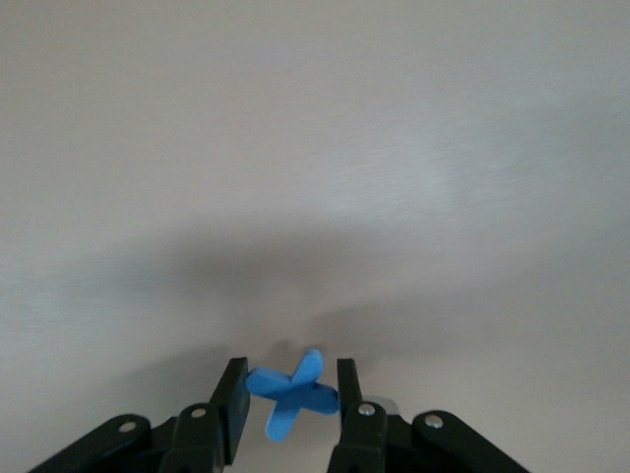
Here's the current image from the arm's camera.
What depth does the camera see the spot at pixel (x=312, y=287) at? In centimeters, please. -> Maybe 18.7 cm.
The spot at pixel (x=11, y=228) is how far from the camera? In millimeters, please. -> Depth: 189 mm.
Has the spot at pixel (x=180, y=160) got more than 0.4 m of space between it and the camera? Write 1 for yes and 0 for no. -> 0
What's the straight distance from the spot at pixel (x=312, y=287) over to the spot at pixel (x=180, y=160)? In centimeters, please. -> It's about 9.0 cm.
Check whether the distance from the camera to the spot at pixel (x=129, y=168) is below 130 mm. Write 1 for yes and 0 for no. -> 0
